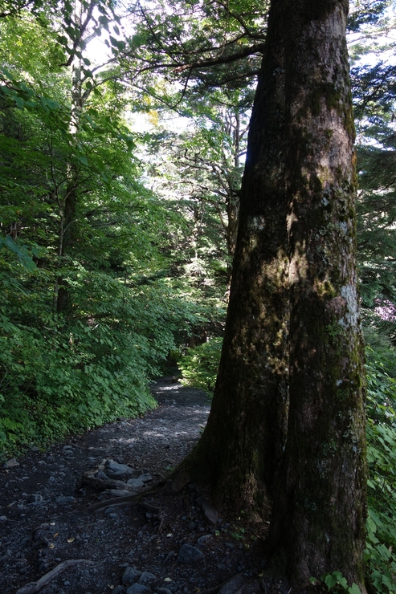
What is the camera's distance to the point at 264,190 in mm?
3230

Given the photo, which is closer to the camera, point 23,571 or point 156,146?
point 23,571

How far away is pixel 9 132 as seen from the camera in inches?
348

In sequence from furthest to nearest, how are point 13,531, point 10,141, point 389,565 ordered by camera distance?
point 10,141, point 13,531, point 389,565

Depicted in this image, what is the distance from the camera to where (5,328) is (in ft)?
13.8

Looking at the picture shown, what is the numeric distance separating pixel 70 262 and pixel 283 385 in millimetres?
5186

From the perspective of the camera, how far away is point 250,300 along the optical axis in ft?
10.3

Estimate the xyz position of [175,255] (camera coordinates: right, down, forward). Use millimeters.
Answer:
(-908, -1669, 14398)

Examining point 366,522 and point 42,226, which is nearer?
point 366,522

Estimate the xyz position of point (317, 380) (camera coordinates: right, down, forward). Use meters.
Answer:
(0.73, 0.51, 2.18)

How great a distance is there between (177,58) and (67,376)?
552cm

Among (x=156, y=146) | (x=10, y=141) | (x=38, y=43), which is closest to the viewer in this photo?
(x=10, y=141)

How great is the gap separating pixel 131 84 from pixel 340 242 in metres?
7.17

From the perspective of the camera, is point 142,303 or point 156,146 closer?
point 142,303

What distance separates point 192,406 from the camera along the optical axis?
437 inches

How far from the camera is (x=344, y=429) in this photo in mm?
2133

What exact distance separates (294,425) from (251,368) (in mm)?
822

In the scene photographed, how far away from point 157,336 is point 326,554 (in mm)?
6677

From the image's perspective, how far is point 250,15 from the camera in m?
5.59

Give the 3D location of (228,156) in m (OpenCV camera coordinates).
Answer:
(1.04, -4.79, 12.20)

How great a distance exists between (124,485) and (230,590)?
187cm

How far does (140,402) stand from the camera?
29.6ft

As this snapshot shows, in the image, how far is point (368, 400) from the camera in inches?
174
